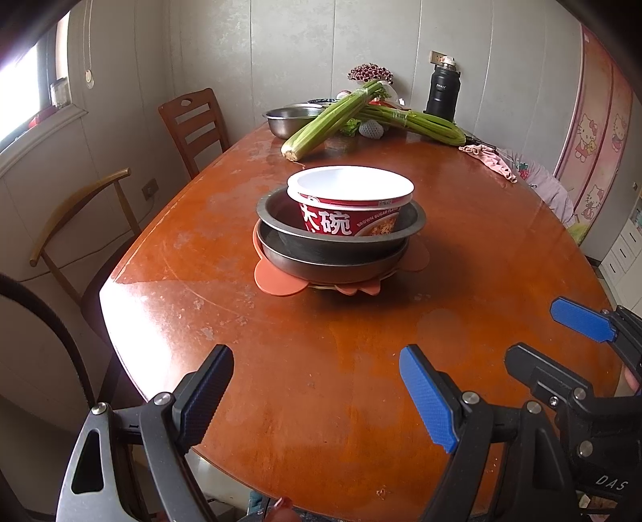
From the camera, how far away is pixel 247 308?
214mm

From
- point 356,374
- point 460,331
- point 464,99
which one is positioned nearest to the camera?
point 356,374

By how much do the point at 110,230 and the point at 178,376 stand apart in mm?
958

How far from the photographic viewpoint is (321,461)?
13.3 cm

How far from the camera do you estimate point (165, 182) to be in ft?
3.489

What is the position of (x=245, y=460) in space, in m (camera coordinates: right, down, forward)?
(-0.050, 0.123, 0.130)

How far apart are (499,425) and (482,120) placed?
1.496 meters

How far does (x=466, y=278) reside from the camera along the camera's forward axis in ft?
0.798

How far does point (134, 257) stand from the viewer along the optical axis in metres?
0.259

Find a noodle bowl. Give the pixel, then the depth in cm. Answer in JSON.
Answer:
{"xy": [350, 201], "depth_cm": 16.4}

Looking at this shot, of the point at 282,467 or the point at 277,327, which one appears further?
the point at 277,327

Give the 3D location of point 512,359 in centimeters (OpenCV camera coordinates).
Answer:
(9.9, 4.0, 9.1)

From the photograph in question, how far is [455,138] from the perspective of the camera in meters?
0.572

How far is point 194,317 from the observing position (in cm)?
20.5

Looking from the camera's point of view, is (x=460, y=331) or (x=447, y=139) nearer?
(x=460, y=331)

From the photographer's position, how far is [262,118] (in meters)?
1.064

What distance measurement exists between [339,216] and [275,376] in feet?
0.422

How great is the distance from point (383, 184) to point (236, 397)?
0.693ft
